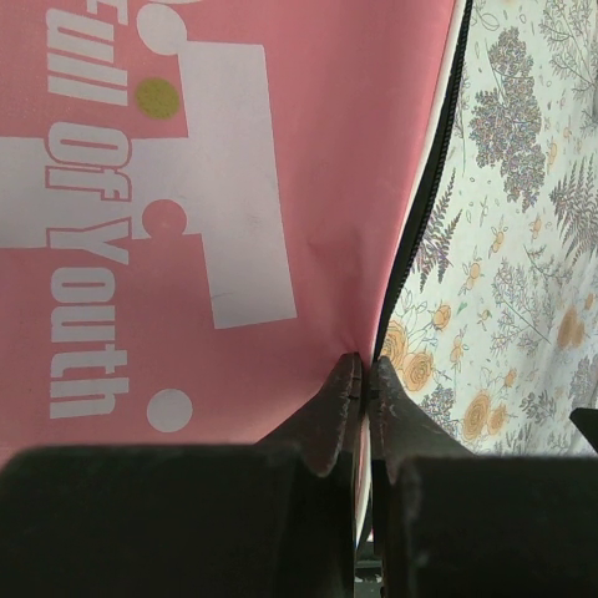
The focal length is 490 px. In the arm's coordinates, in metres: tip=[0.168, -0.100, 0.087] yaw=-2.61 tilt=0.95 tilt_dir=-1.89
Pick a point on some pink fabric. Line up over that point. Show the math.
Pink fabric: pixel (350, 65)
Spot straight below the gripper: (318, 347)
Offset right in the image: about 0.014 m
Offset up in the image: about 0.088 m
Image right, in the arm's axes = (cos(yaw), sin(yaw)) = (cos(-2.61), sin(-2.61)) = (-0.862, -0.507)
Image up, in the arm's axes = (-sin(yaw), cos(yaw)) = (0.507, -0.862)
Move = offset right * image right + offset up * image up = 0.014 * (-0.862, -0.507) + 0.088 * (0.507, -0.862) = (0.033, -0.083) m
Goal = tip + move = (0.168, -0.100) + (0.033, -0.083) = (0.201, -0.183) m
Length of the move = sqrt(0.033^2 + (-0.083)^2) = 0.089 m
Already lined up (within 0.02 m)? 0.089 >= 0.02, so no
